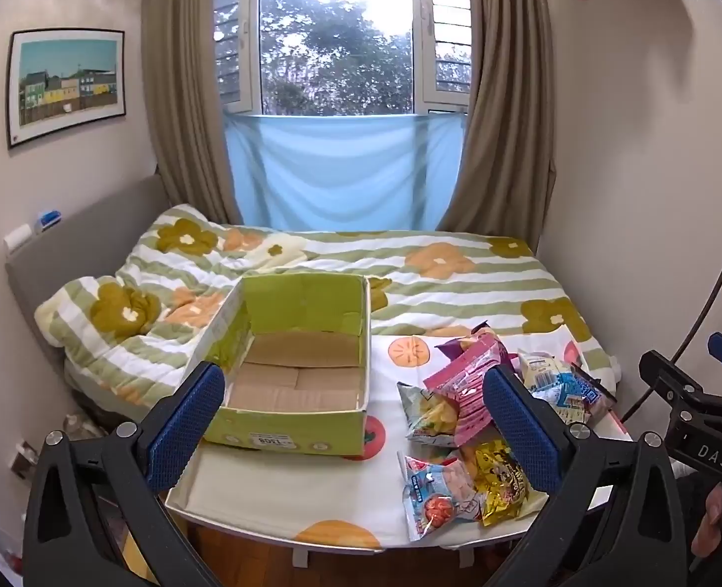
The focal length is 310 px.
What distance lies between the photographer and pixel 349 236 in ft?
5.300

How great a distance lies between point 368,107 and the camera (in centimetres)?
146.3

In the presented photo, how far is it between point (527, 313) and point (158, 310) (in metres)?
1.466

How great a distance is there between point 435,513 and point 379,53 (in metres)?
1.870

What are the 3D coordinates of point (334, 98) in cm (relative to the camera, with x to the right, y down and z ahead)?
(-13.9, -108.3, 144.9)

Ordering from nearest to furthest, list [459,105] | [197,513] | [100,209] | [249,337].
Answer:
[197,513] < [249,337] < [100,209] < [459,105]

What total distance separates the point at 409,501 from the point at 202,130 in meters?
1.834

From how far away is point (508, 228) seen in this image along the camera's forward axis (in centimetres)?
154.4

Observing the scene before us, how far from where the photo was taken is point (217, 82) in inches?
49.81

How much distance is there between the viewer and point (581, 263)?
1.067 m

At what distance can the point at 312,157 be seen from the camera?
159.9 centimetres

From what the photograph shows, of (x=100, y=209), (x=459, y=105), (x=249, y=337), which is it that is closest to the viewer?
(x=249, y=337)

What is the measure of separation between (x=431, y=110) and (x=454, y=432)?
1591 mm

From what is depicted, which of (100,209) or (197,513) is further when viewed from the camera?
(100,209)

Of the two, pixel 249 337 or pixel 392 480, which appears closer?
pixel 392 480

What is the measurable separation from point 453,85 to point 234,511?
6.181 ft

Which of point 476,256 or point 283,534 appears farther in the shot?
point 476,256

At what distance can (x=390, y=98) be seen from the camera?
143.0cm

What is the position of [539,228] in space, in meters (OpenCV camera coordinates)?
(0.961, -0.337, 1.410)

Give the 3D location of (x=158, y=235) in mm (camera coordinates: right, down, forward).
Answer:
(-1056, -297, 1323)

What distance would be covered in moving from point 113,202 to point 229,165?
0.715 m

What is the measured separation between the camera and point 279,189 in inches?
66.58

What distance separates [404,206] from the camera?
5.634ft
